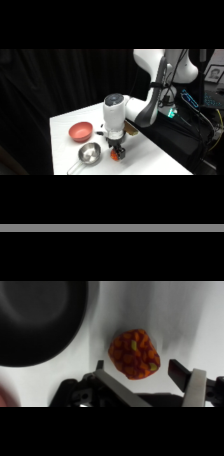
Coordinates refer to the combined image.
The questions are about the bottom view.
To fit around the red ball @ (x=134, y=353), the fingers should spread 5 cm.
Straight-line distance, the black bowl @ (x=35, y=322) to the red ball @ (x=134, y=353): 15 cm.
